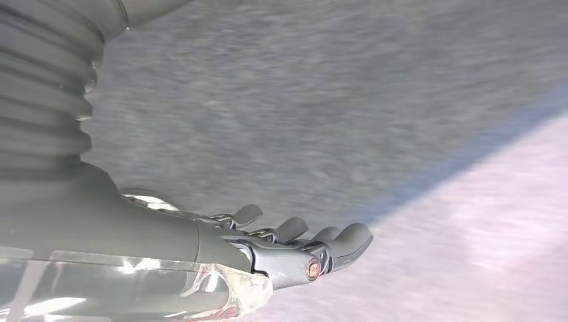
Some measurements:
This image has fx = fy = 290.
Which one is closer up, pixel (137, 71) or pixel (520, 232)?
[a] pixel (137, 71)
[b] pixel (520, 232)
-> [a] pixel (137, 71)
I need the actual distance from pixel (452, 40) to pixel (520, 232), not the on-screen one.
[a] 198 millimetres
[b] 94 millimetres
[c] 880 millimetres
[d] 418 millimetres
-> [c] 880 millimetres
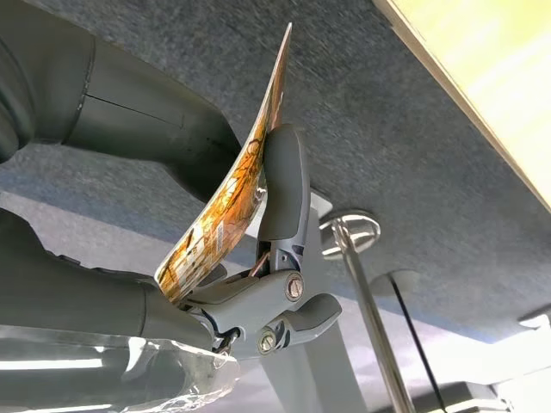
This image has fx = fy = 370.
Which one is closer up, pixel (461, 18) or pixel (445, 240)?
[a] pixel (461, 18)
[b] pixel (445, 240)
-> [a] pixel (461, 18)
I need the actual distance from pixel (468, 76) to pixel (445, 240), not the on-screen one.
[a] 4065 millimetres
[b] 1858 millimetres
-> [b] 1858 millimetres
